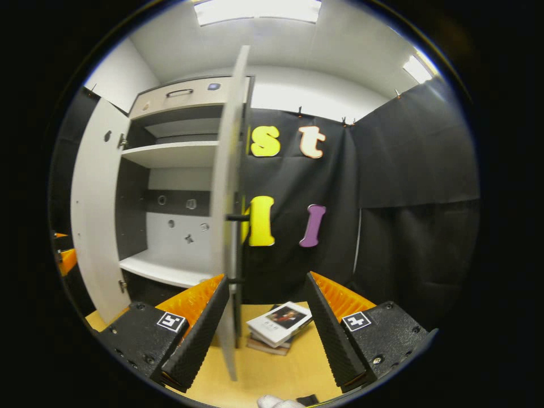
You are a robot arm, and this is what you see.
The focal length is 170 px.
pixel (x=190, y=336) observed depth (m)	0.051
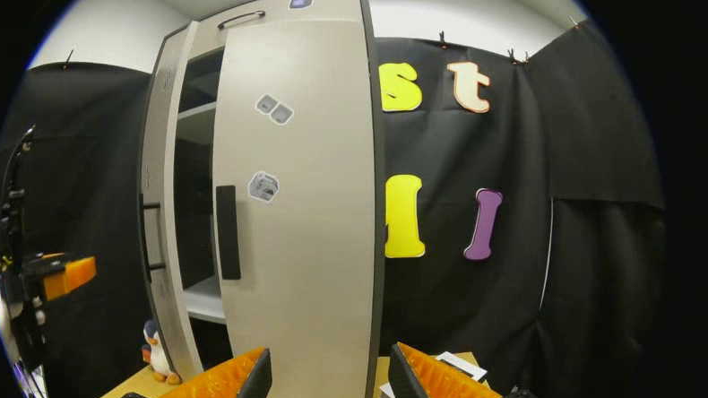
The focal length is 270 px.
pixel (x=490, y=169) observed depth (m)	0.925
